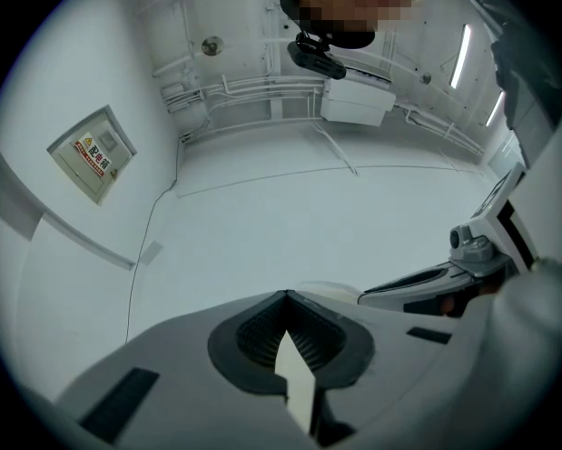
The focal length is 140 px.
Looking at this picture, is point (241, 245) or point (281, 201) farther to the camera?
point (281, 201)

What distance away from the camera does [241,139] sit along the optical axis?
142.4 cm

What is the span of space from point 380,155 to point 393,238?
1.090 meters

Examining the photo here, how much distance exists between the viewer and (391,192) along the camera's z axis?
3.146 ft

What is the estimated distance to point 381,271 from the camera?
64.8 centimetres

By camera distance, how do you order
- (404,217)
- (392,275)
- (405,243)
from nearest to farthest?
(392,275) → (405,243) → (404,217)

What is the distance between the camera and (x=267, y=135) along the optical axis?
56.68 inches

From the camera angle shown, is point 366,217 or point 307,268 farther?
point 366,217

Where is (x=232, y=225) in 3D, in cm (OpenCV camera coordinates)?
(-30.4, 0.5, 84.3)

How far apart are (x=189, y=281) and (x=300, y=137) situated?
5.466ft

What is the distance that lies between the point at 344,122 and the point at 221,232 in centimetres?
194.9

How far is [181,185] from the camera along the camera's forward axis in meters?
1.088

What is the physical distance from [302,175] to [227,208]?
2.088 feet

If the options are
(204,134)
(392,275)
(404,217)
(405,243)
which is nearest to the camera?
(392,275)

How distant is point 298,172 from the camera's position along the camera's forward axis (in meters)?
1.085

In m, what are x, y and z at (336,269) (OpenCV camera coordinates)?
(0.291, 0.234, 0.674)

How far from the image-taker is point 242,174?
3.609 ft

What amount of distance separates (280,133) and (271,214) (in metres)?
1.185

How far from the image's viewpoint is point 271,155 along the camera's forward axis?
1.227 meters

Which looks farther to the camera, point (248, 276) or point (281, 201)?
point (281, 201)

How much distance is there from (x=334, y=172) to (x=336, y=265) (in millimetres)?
790

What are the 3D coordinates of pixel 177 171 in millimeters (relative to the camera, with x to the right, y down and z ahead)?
(-1053, -548, 1162)

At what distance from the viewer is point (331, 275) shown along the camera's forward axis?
26.02 inches
